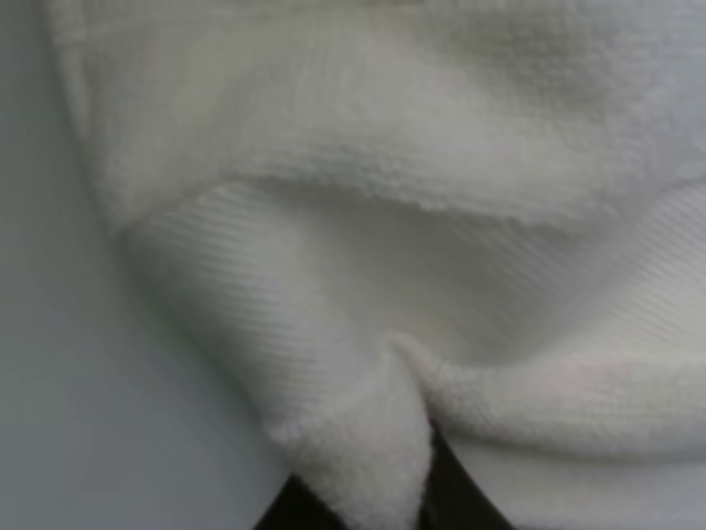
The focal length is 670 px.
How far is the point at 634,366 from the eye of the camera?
0.101 meters

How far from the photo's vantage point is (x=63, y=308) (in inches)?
4.28

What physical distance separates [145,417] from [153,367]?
0.40 inches

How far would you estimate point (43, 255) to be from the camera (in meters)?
0.106

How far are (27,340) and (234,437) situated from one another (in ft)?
0.123

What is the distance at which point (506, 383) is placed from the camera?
100 mm

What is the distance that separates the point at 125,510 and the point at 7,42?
0.264 feet

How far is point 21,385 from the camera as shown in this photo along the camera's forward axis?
0.114 metres

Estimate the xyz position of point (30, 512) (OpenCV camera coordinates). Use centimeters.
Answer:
(-5.9, 4.5, 12.3)

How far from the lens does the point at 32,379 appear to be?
114 mm

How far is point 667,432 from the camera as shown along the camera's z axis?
0.100 m

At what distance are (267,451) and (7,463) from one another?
4.7 centimetres

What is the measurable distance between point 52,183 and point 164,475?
0.175 feet

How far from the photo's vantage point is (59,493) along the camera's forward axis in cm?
12.2

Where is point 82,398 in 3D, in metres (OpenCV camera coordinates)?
(-0.046, 0.022, 0.115)

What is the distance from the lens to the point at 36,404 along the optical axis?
0.379 ft

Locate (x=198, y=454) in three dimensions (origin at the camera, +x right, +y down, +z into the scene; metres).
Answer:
(-0.027, 0.032, 0.117)
